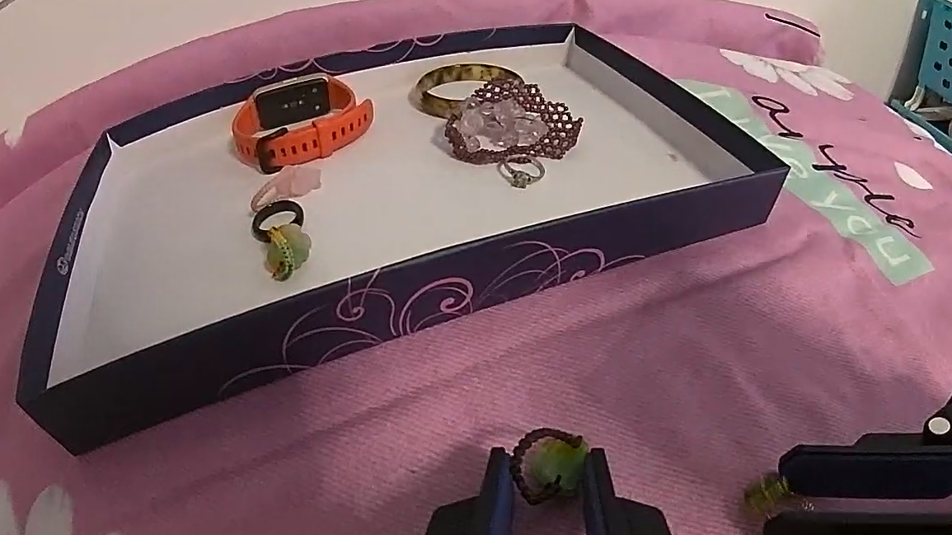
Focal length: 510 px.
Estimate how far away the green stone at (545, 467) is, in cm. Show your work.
Real size ≈ 2.0 cm
Edges: (535, 504), (557, 429)
Size in pixels = √((557 − 535)² + (504 − 429)²) = 78 px
Depth = focal length × real size ÷ size in pixels = 510 × 2.0 ÷ 78 = 13.1 cm
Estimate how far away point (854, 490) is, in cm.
11.7
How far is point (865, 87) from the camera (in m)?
0.61
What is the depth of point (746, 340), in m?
0.17
